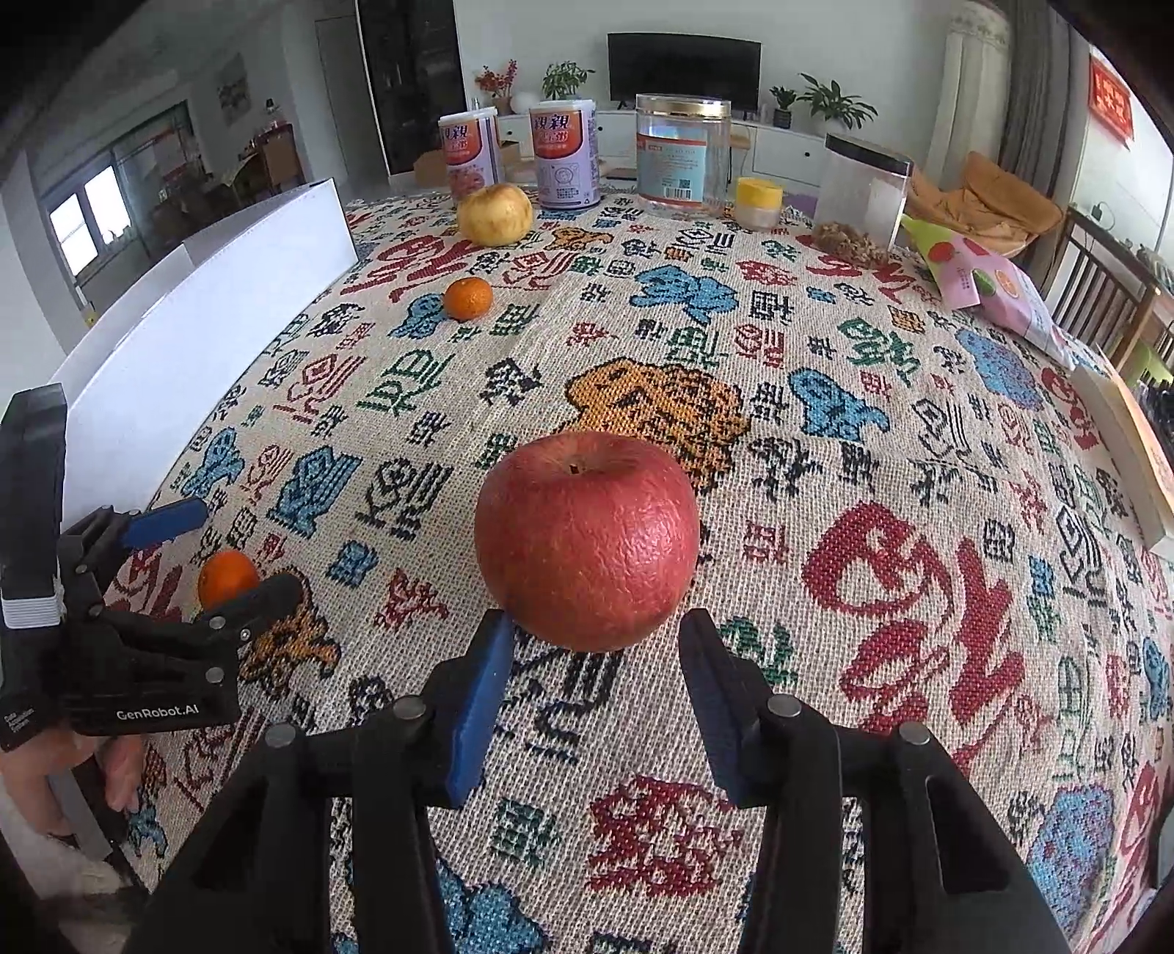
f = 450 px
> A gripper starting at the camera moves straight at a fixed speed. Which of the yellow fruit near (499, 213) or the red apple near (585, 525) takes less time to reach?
The red apple
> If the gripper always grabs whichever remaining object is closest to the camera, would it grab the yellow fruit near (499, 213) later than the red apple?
Yes
